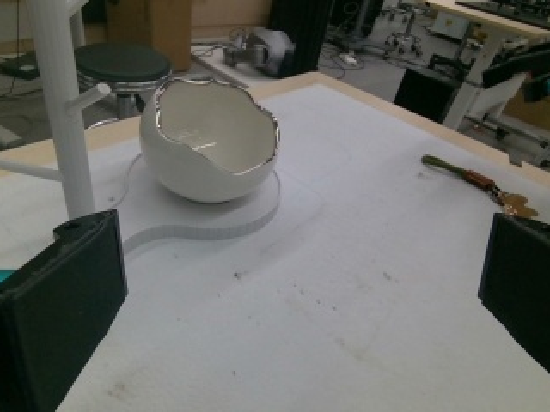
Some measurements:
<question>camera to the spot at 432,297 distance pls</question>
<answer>That's 0.356 metres.</answer>
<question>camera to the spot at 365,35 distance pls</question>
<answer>That's 3.723 metres.</answer>
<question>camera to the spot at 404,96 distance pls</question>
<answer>That's 2.281 metres.</answer>
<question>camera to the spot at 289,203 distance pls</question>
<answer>That's 0.431 metres.</answer>
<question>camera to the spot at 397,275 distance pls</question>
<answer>That's 0.370 metres.</answer>
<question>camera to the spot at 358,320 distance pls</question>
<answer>That's 0.319 metres.</answer>
